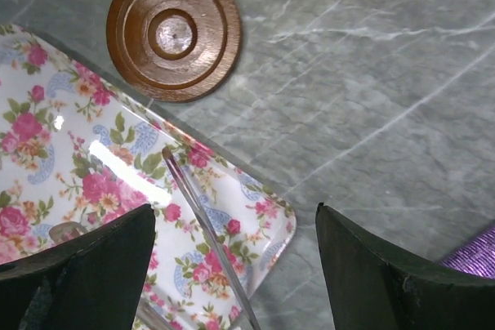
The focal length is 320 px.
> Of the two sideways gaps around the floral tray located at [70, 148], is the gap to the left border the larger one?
no
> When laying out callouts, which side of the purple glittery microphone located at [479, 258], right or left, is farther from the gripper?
right
